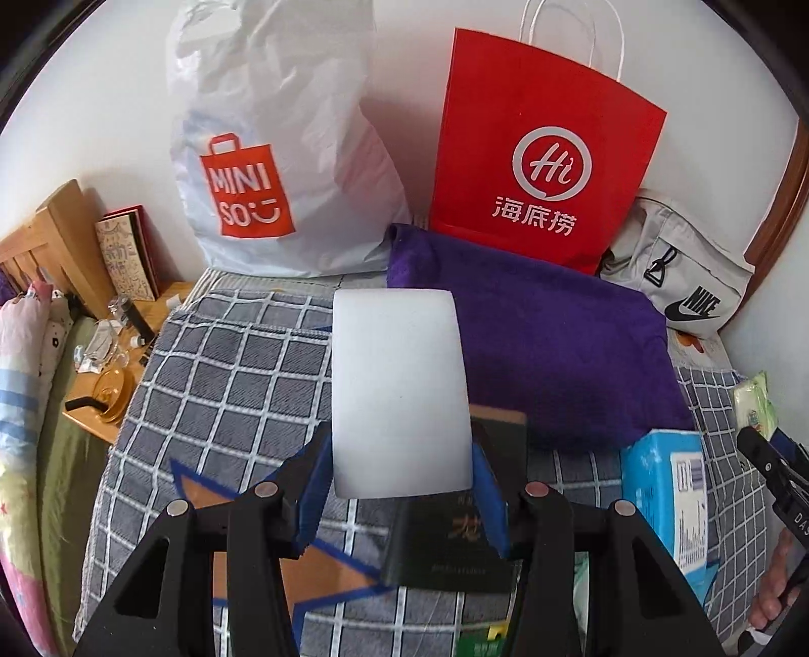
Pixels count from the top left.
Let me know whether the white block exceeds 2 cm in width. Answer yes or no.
Yes.
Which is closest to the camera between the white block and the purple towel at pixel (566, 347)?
white block
